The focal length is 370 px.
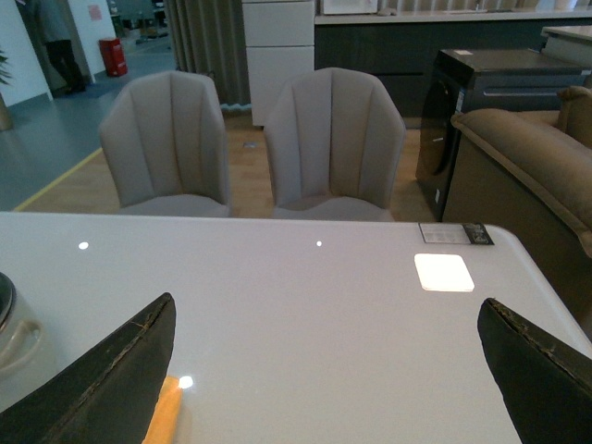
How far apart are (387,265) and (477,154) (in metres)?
1.139

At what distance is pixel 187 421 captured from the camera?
1.401 ft

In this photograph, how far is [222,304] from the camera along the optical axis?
1.980 feet

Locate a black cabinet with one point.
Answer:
(473,102)

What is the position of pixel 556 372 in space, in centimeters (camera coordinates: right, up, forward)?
(5.3, -2.9, 7.4)

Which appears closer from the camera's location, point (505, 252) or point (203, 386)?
point (203, 386)

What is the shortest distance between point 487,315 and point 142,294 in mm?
618

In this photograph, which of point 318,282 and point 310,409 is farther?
point 318,282

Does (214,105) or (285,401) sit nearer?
(285,401)

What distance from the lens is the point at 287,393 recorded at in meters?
0.465

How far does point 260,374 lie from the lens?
489mm

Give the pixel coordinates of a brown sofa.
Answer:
(536, 166)

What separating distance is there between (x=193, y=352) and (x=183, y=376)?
4.0 centimetres

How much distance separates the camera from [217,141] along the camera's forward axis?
48.76 inches

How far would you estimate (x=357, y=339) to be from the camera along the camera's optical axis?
54.1cm

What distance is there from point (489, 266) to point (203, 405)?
548 mm

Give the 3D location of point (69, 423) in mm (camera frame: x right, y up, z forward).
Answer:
(-37, -33, 60)

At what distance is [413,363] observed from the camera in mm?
504

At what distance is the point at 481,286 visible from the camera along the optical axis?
0.639 m
